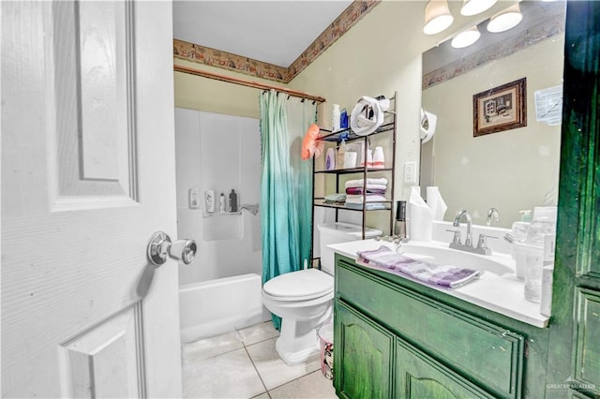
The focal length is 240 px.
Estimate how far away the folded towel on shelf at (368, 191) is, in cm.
147.5
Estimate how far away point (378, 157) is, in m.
1.475
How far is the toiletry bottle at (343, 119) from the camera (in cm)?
171.3
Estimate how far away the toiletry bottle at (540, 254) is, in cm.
61.1
